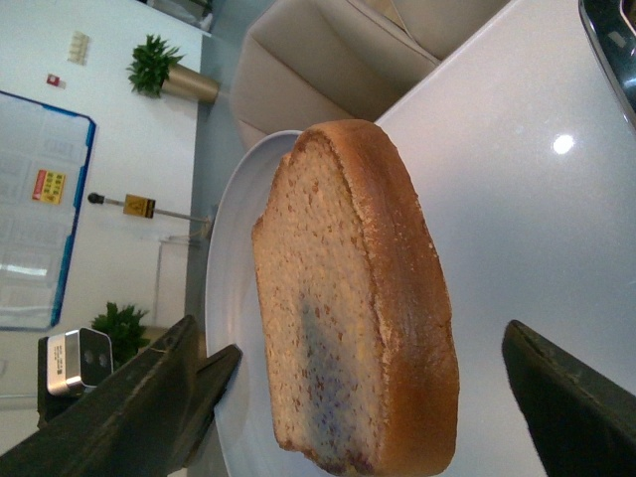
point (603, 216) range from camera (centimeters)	34.3
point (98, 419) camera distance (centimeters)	6.5
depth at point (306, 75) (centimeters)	74.0
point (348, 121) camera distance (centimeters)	11.2
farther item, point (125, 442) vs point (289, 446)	point (289, 446)
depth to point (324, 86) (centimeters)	75.0
